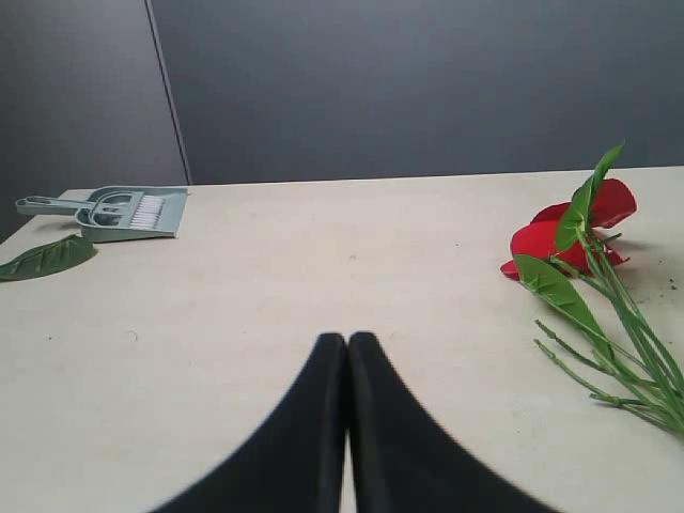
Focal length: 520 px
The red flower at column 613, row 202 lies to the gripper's right.
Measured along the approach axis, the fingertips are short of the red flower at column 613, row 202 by thirty-five centimetres.
